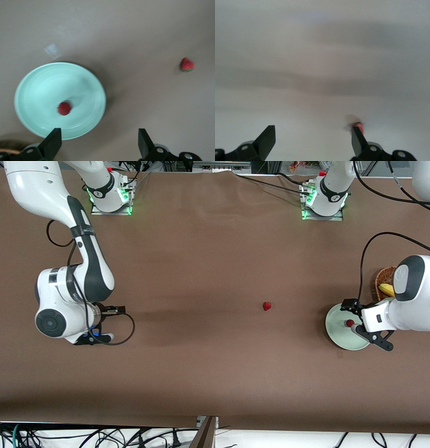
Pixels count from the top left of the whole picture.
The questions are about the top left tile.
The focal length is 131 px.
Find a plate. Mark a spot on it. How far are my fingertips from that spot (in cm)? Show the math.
Where the fingertips would meet: pixel (100, 131), depth ≈ 16.4 cm
Plate: pixel (40, 83), depth ≈ 30.0 cm
Forward = object depth - fingertip depth = 30.0 - 16.4 = 13.6 cm
Right of the fingertips ≈ -14.6 cm
Down from the fingertips ≈ -5.8 cm
Straight-line distance = √(forward² + right² + down²) = √(13.6² + (-14.6)² + (-5.8)²) = 20.8 cm
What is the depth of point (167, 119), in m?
0.409
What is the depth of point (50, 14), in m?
0.271
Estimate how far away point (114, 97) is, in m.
0.353
